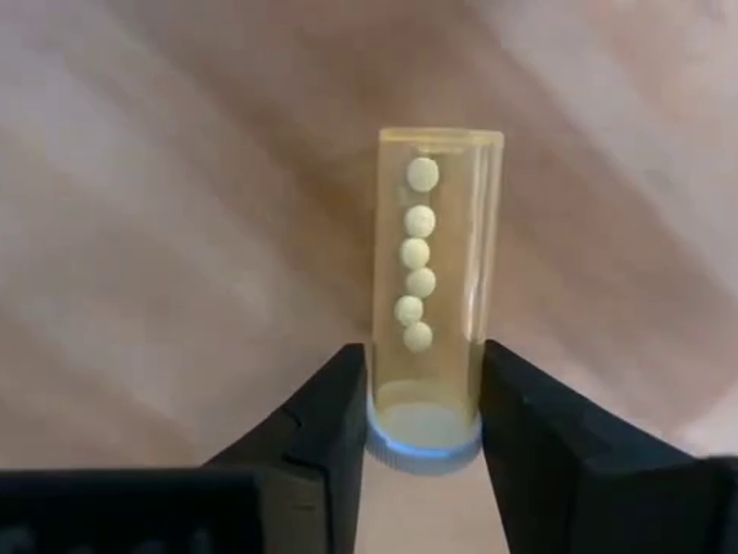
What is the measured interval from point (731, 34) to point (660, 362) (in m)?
0.07

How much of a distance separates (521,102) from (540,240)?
0.099 feet

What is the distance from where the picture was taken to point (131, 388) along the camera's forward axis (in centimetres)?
11.6

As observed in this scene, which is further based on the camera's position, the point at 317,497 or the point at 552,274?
the point at 552,274

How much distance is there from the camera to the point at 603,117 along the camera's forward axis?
10.3 cm

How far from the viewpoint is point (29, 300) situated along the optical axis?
4.23 inches

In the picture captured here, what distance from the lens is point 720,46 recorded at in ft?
0.33

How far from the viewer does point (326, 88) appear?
0.320ft

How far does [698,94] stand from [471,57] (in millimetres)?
50

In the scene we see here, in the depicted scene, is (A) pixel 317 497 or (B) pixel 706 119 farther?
(B) pixel 706 119

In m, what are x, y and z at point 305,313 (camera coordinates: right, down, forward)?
(-0.014, 0.008, 0.113)

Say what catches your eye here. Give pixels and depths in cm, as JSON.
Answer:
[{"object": "yellow medicine bottle", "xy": [435, 277], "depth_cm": 9.8}]

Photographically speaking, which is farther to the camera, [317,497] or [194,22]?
[194,22]

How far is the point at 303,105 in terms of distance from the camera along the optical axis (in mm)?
98

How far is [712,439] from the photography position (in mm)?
134

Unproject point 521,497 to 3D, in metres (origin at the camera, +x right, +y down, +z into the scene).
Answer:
(0.023, 0.034, 0.076)

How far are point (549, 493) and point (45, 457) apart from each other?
0.385ft

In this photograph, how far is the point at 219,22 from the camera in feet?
0.30
